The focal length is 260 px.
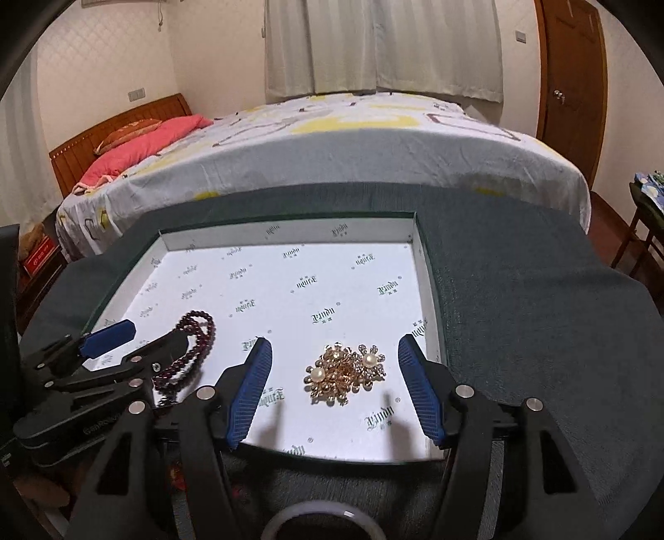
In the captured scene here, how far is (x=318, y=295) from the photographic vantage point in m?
0.214

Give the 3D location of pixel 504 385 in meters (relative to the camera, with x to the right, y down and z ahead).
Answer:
(0.115, 0.074, 0.135)

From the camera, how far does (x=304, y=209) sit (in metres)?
0.360

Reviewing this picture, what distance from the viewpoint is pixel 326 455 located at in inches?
4.79

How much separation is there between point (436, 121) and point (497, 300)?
0.448m

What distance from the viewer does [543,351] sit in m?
0.144

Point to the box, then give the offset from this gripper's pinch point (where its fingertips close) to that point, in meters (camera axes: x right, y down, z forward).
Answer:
(428,291), offset (0.067, -0.027, 0.049)

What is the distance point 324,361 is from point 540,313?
0.189 m

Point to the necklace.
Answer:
(193, 349)

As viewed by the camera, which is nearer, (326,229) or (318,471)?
(318,471)

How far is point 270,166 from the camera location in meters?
0.438

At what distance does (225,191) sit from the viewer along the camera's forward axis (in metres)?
0.476

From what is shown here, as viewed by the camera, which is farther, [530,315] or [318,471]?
[530,315]

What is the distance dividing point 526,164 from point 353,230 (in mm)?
369

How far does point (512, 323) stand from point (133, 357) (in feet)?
0.857

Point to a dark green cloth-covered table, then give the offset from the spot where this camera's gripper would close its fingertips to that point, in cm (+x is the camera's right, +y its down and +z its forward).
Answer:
(519, 291), offset (16.9, -2.4, 6.2)

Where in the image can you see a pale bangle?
[324,524]

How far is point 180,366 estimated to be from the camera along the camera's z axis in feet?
0.523

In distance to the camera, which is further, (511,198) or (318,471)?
(511,198)

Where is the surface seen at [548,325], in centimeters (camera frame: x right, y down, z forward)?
(18.2, 4.0, 15.9)

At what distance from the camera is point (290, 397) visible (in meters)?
0.151
